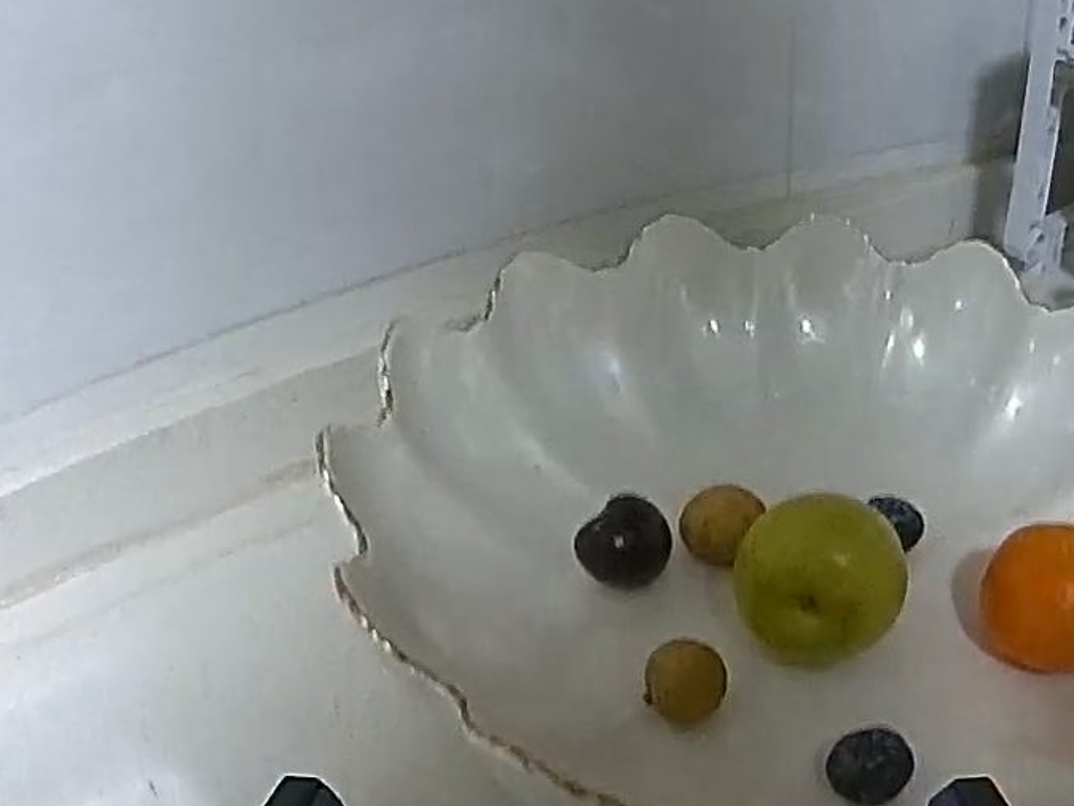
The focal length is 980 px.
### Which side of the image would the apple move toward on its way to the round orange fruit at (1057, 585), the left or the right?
right

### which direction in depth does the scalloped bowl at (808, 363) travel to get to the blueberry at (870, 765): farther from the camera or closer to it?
closer

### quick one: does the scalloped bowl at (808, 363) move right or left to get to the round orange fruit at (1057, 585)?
right

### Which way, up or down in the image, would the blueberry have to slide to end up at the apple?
up

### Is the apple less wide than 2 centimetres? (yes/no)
no

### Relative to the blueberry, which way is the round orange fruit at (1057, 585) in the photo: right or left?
right

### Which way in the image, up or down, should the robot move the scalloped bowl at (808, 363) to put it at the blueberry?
down

